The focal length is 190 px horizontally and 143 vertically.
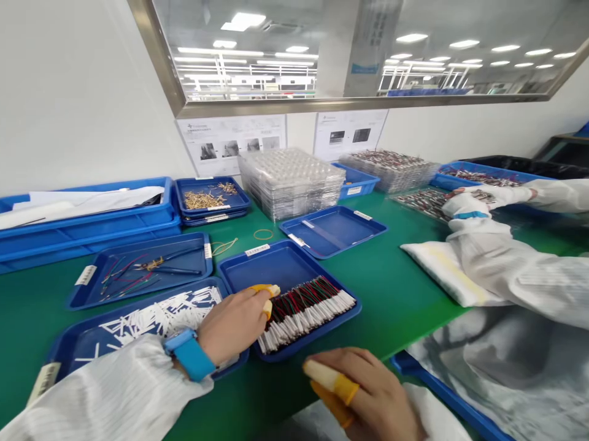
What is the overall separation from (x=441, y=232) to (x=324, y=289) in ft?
1.209

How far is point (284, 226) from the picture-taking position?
18.61 inches

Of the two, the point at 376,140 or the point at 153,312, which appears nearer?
the point at 153,312

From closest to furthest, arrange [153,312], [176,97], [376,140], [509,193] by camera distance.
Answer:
[153,312] → [176,97] → [509,193] → [376,140]

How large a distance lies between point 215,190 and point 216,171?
0.362ft

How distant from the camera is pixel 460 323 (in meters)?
0.502

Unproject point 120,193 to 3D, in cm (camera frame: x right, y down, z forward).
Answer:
(-45.6, -9.4, 47.8)

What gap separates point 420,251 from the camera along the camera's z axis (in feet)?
1.276

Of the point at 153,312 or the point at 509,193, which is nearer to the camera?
the point at 153,312

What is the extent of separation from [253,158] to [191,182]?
21.0 cm

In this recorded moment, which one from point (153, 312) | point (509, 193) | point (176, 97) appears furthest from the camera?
point (509, 193)

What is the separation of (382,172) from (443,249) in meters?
0.391

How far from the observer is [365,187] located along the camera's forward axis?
25.20 inches

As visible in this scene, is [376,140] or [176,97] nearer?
[176,97]

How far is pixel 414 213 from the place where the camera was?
557mm

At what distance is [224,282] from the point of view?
319 millimetres

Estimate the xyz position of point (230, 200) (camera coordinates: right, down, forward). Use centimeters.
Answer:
(-17.2, -7.1, 50.9)

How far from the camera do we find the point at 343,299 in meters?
0.298

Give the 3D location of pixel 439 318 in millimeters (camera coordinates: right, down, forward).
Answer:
(210, 191, 298)

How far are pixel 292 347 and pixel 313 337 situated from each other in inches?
1.20

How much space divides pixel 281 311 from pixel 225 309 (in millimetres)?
95

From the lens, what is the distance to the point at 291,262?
389mm

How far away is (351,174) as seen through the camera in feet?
2.432
